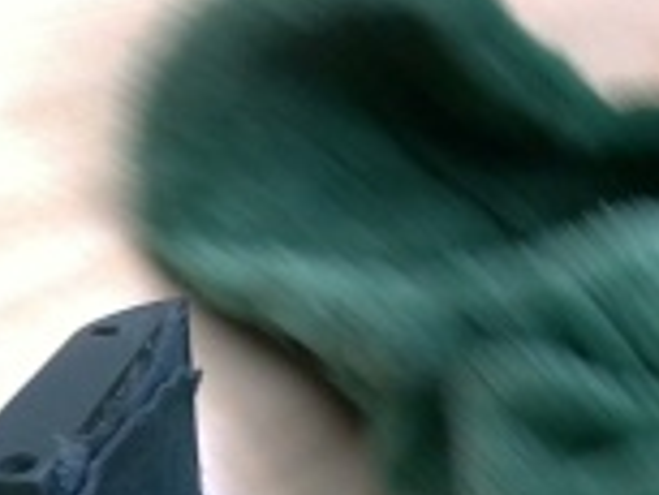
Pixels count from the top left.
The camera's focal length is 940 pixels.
Q1. How far is the spot at pixel (131, 230) from me, looking through this camera (cm)?
A1. 17.1 cm

Q2. the spot at pixel (195, 342) or the spot at pixel (523, 204) nearer to camera
A2. the spot at pixel (195, 342)

Q3. Tell me how far into the scene the spot at pixel (118, 200) sits, measured from the camera. Use cm.
A3. 17.5 cm

Q4. Measure how far the spot at pixel (118, 200) and the spot at pixel (195, 342) are from each other. Use cm.
A4. 3.2 cm

Q5. I want the one farther from the camera, the spot at pixel (372, 139) or the spot at pixel (170, 286).
A5. the spot at pixel (372, 139)

